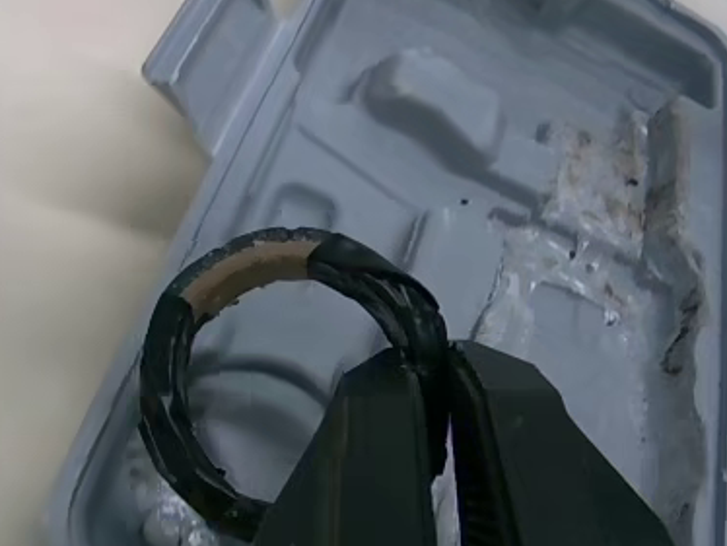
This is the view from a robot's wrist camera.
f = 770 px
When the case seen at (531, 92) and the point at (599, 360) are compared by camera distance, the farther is the case seen at (531, 92).
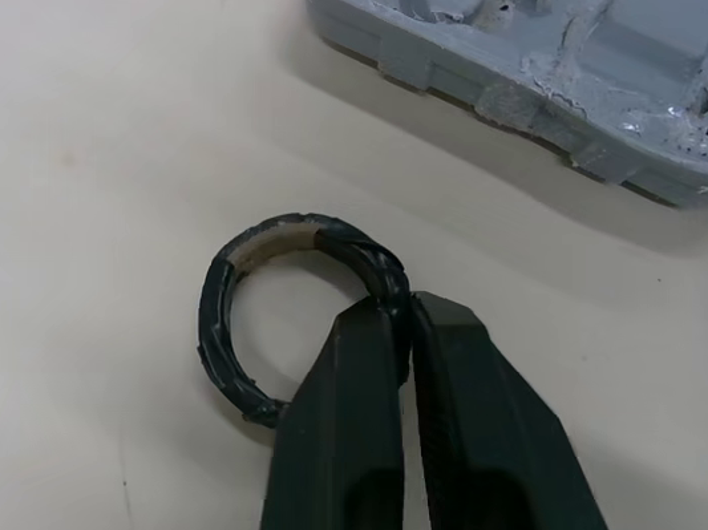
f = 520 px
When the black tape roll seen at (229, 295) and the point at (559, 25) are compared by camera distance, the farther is the point at (559, 25).
